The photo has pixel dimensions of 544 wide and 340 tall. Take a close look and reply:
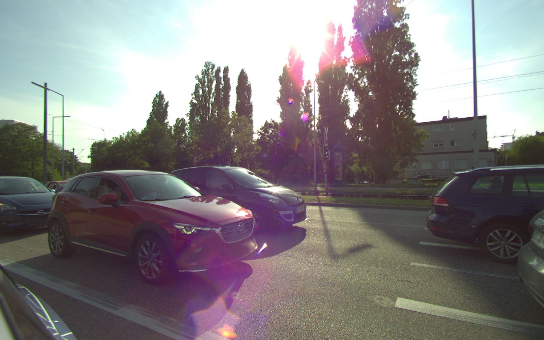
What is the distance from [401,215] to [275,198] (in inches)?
165

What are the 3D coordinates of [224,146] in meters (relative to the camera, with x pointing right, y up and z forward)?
(-5.85, 2.91, 38.19)

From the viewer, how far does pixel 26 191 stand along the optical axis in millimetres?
8782

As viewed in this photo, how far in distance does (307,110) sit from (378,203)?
45.1 metres

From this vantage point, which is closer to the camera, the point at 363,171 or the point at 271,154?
the point at 363,171

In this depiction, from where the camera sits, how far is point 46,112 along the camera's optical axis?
29.0 metres

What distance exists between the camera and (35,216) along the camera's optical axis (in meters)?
7.23

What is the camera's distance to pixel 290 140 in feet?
166

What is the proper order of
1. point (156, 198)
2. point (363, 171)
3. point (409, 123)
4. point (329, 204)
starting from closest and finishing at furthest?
point (156, 198)
point (329, 204)
point (409, 123)
point (363, 171)

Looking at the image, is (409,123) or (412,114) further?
(412,114)

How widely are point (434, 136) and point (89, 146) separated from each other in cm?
8302

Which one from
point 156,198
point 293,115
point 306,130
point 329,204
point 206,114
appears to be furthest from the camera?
point 206,114

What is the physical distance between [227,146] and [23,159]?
54.4 meters

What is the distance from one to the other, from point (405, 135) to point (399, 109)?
11.1 ft

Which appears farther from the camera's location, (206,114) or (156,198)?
(206,114)

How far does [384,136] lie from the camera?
1479 inches

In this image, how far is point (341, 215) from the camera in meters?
8.85

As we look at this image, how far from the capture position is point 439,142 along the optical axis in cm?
5638

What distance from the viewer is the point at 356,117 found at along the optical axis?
3661 centimetres

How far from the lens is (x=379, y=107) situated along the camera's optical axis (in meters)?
35.7

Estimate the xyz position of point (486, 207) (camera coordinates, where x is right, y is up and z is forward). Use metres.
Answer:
(3.38, -0.58, 4.37)

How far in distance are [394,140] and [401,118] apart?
3.30 m

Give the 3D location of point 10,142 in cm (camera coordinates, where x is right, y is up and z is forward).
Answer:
(-6377, 639, 7010)
